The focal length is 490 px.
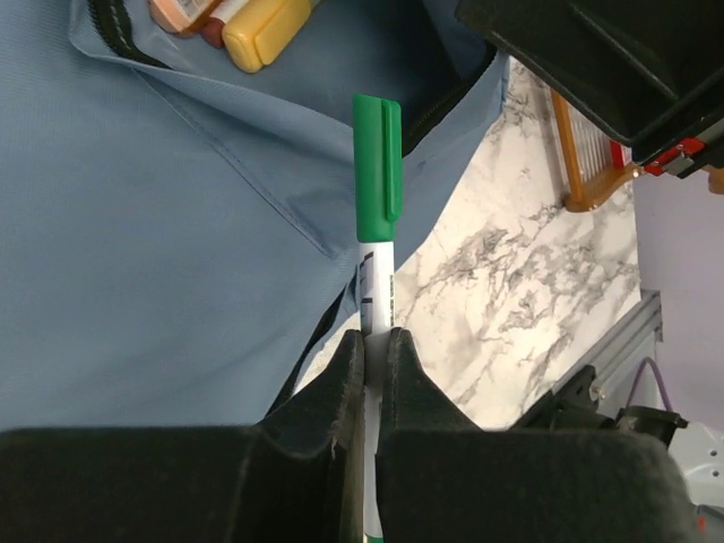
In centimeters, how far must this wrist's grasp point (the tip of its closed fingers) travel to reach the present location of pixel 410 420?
6.9

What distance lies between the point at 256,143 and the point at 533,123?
367 mm

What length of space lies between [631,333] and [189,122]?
26.98 inches

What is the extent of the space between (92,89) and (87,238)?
0.055m

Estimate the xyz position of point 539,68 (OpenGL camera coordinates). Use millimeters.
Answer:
(63, 73, -170)

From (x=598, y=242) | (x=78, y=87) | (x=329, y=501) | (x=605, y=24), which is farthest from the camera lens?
(x=598, y=242)

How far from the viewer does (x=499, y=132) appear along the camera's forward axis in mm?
459

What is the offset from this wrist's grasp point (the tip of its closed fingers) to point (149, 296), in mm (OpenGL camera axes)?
(-93, 10, -60)

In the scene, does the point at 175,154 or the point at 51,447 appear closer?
the point at 51,447

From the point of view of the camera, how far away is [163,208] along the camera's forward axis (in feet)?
0.675

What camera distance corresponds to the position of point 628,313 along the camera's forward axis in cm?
68.1

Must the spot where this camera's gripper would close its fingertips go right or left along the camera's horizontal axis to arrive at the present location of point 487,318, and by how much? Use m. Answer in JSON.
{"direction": "right", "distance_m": 0.118}

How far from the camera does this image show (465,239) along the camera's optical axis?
0.442 m

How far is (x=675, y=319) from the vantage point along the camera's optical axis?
0.717 m

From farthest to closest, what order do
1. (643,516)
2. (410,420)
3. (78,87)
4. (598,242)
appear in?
(598,242), (78,87), (410,420), (643,516)

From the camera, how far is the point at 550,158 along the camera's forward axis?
1.695 ft

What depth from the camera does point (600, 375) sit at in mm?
635

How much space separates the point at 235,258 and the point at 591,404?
558 millimetres

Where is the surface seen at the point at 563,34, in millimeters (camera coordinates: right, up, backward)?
(68, 80, -160)

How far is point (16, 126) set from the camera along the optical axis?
0.177 metres

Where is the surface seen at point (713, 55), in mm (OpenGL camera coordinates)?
(111, 68, -145)

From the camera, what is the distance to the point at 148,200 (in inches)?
7.99

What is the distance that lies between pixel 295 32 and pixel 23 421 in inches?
7.69

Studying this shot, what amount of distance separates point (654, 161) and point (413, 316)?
264 mm

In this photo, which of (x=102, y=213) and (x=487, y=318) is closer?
(x=102, y=213)

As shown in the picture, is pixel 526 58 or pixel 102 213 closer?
pixel 526 58

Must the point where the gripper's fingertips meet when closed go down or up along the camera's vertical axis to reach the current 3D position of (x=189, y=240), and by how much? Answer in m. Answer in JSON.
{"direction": "up", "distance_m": 0.033}
